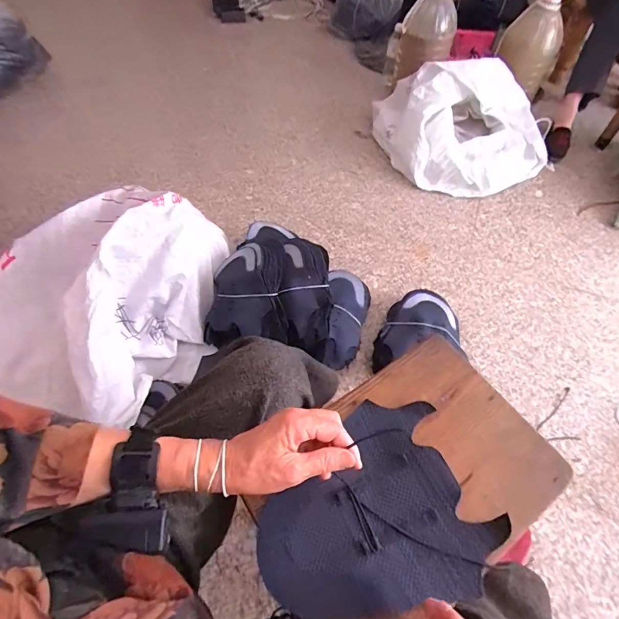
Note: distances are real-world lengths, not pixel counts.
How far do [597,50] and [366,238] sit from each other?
1197mm

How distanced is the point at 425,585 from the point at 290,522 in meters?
0.15

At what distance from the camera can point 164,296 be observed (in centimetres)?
87.3

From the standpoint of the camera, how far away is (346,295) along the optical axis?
0.93 meters

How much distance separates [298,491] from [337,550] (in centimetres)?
6.8

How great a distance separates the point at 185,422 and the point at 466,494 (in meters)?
0.32

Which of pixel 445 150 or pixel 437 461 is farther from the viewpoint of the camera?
pixel 445 150

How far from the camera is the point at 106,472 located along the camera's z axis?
0.31 meters

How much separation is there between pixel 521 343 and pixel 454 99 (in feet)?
2.72

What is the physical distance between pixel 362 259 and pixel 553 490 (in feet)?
2.59

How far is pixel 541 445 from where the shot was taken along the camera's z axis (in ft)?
1.53

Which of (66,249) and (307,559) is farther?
(66,249)

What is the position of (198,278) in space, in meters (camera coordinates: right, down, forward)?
(-0.260, -0.071, 0.893)

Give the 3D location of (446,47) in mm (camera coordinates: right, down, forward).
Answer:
(497, -953, 1403)

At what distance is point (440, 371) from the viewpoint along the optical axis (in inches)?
20.02

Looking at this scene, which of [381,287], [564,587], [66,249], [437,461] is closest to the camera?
[437,461]

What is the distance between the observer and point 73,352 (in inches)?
28.05

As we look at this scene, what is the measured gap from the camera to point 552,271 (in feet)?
3.73

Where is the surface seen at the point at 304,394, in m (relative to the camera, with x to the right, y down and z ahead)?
(-0.007, 0.103, 0.469)

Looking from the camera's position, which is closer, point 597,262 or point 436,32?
point 597,262

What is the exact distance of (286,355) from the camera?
0.47m

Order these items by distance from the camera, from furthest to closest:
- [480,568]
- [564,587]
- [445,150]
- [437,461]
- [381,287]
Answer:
[445,150] > [381,287] > [564,587] > [437,461] > [480,568]

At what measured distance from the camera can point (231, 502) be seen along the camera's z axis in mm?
455
